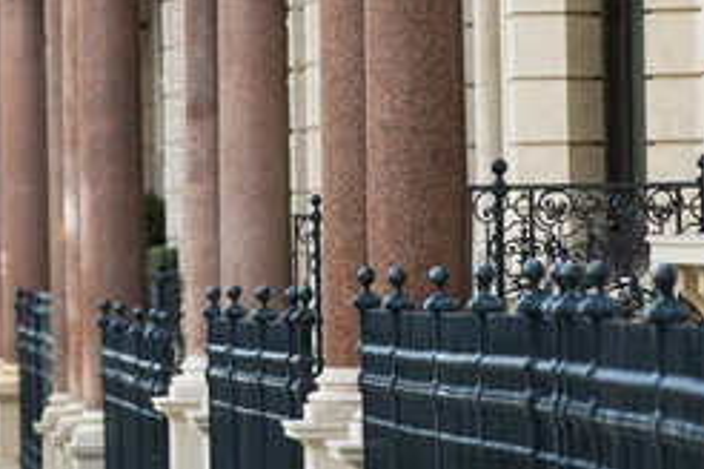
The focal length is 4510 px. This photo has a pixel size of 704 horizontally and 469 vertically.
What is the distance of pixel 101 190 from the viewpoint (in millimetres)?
32119

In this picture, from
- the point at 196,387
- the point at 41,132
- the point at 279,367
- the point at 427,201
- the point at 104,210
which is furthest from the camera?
the point at 41,132

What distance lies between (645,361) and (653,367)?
142mm

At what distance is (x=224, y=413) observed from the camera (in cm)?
2414

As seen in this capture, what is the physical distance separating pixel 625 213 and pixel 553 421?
732 cm

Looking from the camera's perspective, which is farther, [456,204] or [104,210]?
[104,210]

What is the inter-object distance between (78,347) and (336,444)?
14.7 metres

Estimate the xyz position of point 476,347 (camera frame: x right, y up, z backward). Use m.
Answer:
(0.44, -0.39, -15.79)

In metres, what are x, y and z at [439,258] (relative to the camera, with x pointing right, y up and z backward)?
(0.36, -0.10, -18.53)

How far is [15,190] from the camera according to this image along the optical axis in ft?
133

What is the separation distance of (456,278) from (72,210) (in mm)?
15550

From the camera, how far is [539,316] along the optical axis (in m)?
14.5

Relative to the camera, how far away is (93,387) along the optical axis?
33348mm

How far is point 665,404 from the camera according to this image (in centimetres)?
1256

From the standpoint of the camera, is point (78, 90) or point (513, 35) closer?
point (513, 35)

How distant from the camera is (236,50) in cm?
2510

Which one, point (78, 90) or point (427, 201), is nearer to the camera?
point (427, 201)

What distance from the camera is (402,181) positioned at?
726 inches

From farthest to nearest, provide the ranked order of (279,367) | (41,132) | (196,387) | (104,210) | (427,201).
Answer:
1. (41,132)
2. (104,210)
3. (196,387)
4. (279,367)
5. (427,201)

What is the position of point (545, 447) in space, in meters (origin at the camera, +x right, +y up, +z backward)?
(0.62, -0.69, -14.55)

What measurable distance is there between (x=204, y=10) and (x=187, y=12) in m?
0.16

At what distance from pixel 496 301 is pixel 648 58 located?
7148 millimetres

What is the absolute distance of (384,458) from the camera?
1803 cm
